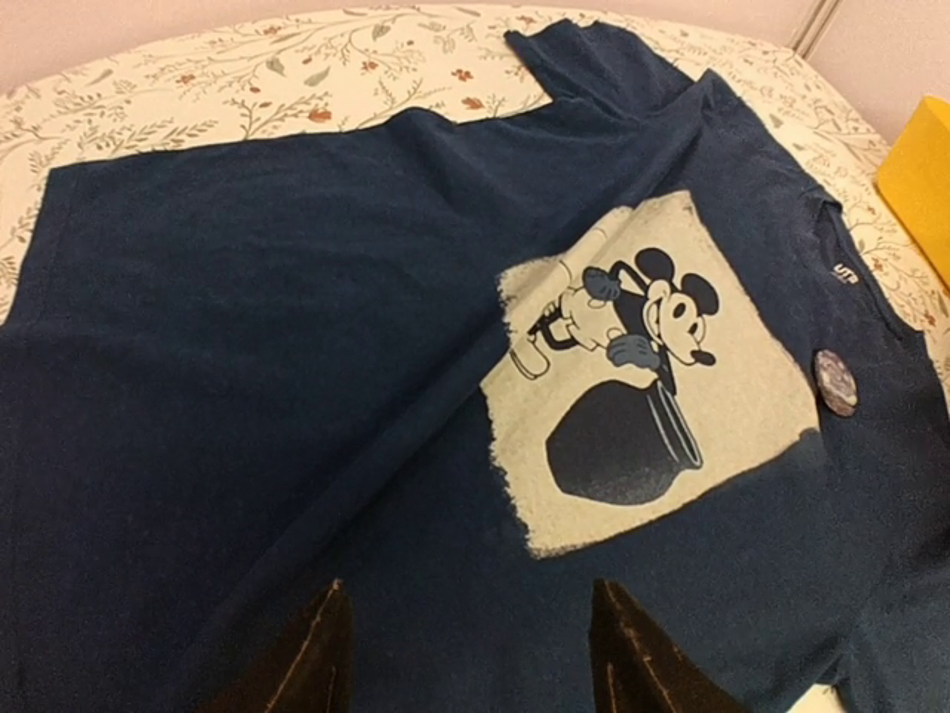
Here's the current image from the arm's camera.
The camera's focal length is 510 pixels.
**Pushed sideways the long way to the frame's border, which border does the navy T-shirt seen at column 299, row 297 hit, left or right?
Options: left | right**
right

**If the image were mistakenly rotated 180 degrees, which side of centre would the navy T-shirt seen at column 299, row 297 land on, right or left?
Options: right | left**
right

